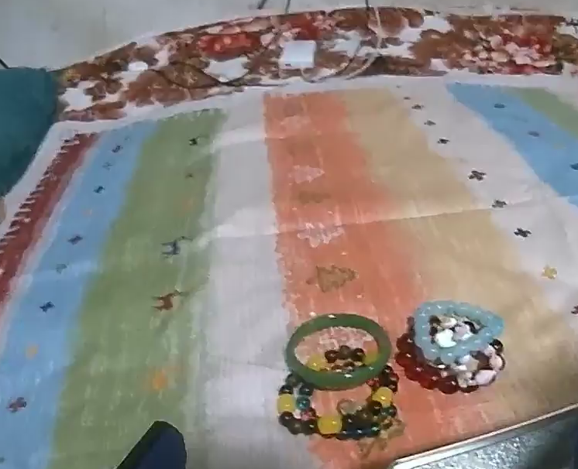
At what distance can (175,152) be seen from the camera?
0.657 metres

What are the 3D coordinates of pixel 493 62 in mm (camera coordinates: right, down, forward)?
(404, -371, 881)

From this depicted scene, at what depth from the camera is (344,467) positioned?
0.828 feet

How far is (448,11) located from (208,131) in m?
0.718

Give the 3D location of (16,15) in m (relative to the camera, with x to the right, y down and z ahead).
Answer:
(-0.718, -0.572, 0.984)

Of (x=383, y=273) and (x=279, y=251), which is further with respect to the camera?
(x=279, y=251)

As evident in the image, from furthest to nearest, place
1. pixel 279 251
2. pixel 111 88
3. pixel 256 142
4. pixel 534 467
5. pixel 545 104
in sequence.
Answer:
pixel 111 88 → pixel 545 104 → pixel 256 142 → pixel 279 251 → pixel 534 467

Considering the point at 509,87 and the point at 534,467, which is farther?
the point at 509,87

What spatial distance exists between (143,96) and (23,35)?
19.83 inches

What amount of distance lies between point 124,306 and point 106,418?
0.119m

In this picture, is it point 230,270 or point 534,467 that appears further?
point 230,270

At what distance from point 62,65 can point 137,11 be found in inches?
9.45

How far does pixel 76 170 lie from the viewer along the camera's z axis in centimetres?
66.6

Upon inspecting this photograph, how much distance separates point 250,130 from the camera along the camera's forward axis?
2.238ft

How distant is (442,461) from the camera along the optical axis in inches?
7.49

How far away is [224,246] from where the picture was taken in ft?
1.488

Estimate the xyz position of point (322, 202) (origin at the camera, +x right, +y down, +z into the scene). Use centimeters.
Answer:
(3.5, -3.4, 50.0)

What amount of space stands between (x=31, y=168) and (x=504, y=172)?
70.4 centimetres

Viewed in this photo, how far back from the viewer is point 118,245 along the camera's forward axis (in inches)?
18.89

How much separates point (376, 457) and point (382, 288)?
0.154 meters

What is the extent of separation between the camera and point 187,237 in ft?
1.554

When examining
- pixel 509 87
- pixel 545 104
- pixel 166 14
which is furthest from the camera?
pixel 166 14

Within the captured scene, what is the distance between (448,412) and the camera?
10.84 inches
